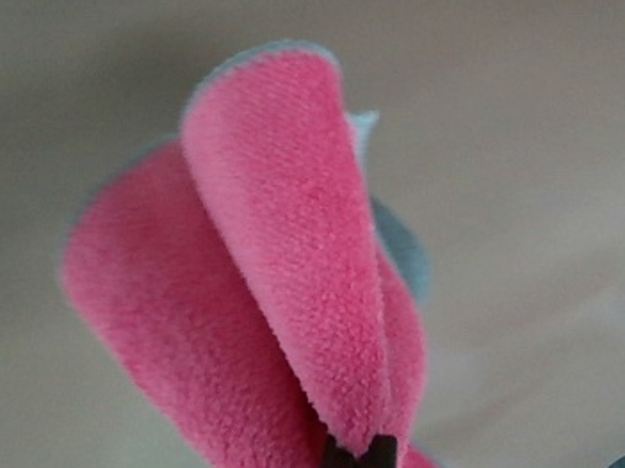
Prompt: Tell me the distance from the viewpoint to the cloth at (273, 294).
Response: The cloth at (273, 294) appears at a camera distance of 6.4 in.

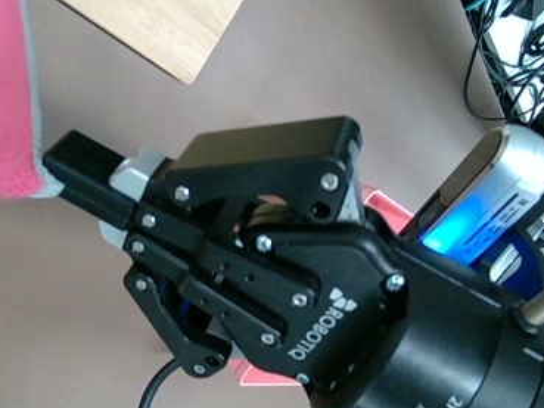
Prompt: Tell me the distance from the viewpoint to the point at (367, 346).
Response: The point at (367, 346) appears at a camera distance of 8.5 in.

